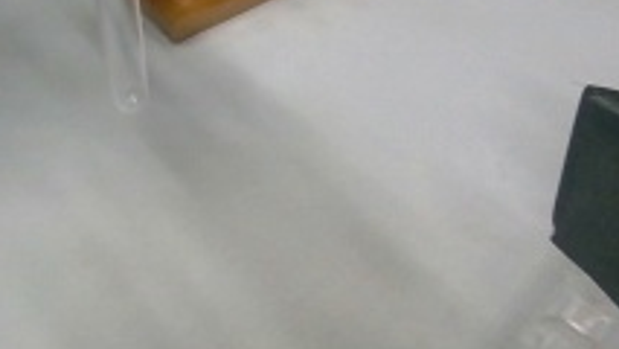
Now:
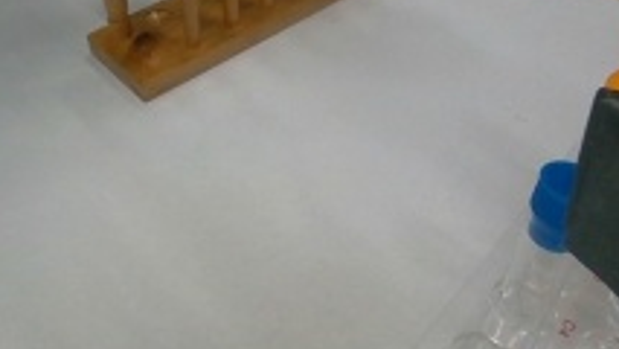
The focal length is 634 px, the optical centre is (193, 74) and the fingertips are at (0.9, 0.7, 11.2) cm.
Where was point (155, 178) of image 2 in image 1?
[185, 126]
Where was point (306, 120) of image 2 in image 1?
[347, 72]
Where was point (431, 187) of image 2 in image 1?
[481, 151]
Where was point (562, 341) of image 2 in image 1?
out of view
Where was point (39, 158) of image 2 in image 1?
[61, 99]
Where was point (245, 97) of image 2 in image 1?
[283, 44]
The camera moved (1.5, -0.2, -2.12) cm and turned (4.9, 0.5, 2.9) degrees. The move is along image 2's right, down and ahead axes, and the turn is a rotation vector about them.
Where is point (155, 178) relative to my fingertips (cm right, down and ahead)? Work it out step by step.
Match in image 1: (185, 126)
Lens distortion: small
With the camera's turn undone = (185, 126) rotated by (-4.9, -0.5, -2.9) degrees = (183, 182)
Shift in x = 183 - 155 = 28 px
Pixels from centre = 183 - 193 = -10 px
Depth = (focal length · move right - pixels from centre · move ahead) / shift = (634 · 1.5 - (-10) · (-2.12)) / 28 = (951 - 21.2) / 28 = 929.8 / 28 = 33.2 cm
Right of the camera = (x - centre x) · depth / focal length = (155 - 193) · 33.2 / 634 = -2.0 cm
Down from the camera = (y - centre y) · depth / focal length = (178 - 74) · 33.2 / 634 = 5.4 cm
Offset = (right, down, depth) - fingertips = (-2.0, 5.4, 33.2) - (0.9, 0.7, 11.2) = (-2.9, 4.7, 22.0) cm
Between the fingers? no
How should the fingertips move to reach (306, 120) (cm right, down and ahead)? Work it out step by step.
Match in image 1: (347, 72)
Lens distortion: small
With the camera's turn undone = (347, 72) rotated by (-4.9, -0.5, -2.9) degrees = (343, 119)
Shift in x = 343 - 306 = 37 px
Pixels from centre = 343 - 193 = 150 px
Depth = (focal length · move right - pixels from centre · move ahead) / shift = (634 · 1.5 - 150 · (-2.12)) / 37 = (951 - (-318)) / 37 = 1269 / 37 = 34.3 cm
Right of the camera = (x - centre x) · depth / focal length = (306 - 193) · 34.3 / 634 = 6.1 cm
Down from the camera = (y - centre y) · depth / focal length = (120 - 74) · 34.3 / 634 = 2.5 cm
Offset = (right, down, depth) - fingertips = (6.1, 2.5, 34.3) - (0.9, 0.7, 11.2) = (5.2, 1.8, 23.1) cm
Between the fingers? no
